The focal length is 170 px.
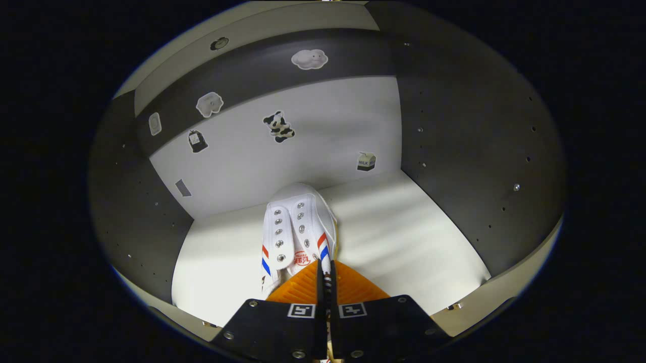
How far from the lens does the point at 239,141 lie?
0.22 meters

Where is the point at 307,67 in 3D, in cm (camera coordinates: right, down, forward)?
(-2.3, -19.0, 16.8)

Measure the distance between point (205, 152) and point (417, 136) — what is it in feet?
1.17

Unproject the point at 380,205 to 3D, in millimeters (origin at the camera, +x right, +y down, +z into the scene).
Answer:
(94, 38, 254)

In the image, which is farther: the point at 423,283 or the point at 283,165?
the point at 283,165

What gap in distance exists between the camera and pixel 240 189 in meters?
0.28

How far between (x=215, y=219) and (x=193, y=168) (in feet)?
0.48

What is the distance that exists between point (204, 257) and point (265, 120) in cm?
30.3

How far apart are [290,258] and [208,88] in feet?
0.95

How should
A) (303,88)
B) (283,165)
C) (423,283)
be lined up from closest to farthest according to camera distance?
(423,283) → (303,88) → (283,165)

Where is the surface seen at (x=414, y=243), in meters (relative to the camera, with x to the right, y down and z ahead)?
(0.124, 0.090, 0.182)

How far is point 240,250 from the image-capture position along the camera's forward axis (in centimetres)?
22.6

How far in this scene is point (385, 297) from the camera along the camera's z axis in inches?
2.87

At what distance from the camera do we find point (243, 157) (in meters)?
0.24

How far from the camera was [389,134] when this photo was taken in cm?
26.2

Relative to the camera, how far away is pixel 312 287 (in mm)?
93

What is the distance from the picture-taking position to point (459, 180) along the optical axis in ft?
0.49

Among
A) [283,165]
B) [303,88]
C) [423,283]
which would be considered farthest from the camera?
[283,165]

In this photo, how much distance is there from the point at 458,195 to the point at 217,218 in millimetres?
454

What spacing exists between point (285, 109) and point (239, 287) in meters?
0.31

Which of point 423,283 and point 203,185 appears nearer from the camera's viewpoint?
point 423,283

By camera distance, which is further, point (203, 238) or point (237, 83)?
point (203, 238)

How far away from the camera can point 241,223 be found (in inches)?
11.05
